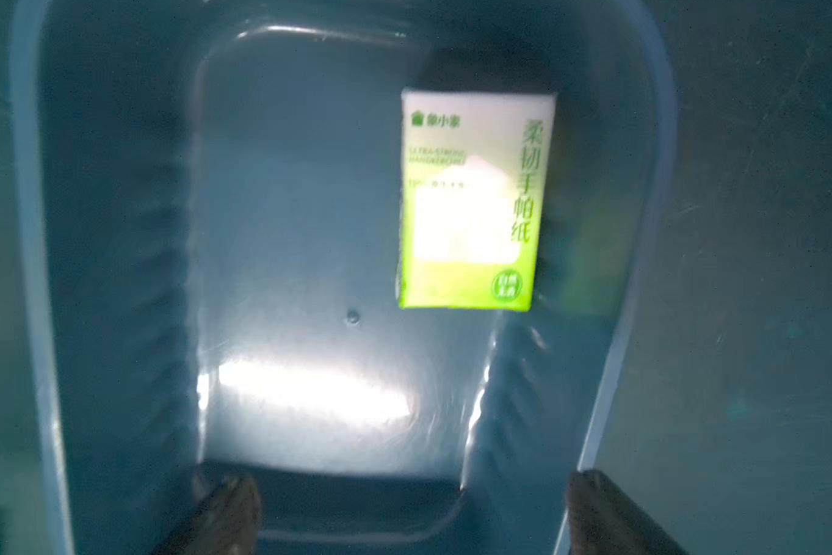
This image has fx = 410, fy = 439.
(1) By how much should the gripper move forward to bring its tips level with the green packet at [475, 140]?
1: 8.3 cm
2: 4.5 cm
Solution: 1
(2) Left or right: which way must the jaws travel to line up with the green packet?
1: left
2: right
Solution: 2
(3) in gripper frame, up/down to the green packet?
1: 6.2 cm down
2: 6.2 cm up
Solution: 2
